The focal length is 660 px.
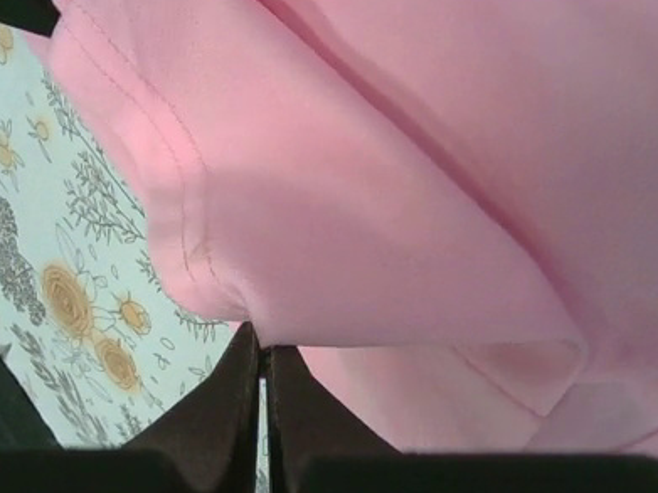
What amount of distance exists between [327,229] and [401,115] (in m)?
0.038

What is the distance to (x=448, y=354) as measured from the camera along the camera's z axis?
0.617 ft

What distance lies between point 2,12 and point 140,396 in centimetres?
19.1

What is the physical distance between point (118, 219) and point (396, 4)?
156 mm

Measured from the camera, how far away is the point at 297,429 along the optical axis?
0.086 metres

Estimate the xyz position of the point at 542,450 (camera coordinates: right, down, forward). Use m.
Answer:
(0.057, 0.055, 0.183)

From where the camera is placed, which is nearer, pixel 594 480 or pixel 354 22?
pixel 594 480

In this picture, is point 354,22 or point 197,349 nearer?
point 354,22

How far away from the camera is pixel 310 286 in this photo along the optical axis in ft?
0.473

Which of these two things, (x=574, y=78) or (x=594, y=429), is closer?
(x=574, y=78)

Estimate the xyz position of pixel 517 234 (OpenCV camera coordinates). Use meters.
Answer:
(0.045, -0.003, 0.163)

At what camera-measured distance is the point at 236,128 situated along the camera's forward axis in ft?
0.528

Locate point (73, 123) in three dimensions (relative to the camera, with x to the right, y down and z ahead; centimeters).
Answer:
(-10.5, -5.1, 26.4)

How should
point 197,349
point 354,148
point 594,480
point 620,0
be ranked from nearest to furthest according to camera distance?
1. point 594,480
2. point 620,0
3. point 354,148
4. point 197,349

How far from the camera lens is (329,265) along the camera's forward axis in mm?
148

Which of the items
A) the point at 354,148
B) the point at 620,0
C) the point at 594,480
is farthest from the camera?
the point at 354,148

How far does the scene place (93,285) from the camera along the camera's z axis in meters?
0.298

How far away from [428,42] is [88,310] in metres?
0.219

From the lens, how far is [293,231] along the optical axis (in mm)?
151

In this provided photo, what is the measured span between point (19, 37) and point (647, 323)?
0.252m

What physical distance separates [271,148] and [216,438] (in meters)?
0.091

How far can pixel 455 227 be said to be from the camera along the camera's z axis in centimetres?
15.4

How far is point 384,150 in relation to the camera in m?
0.157
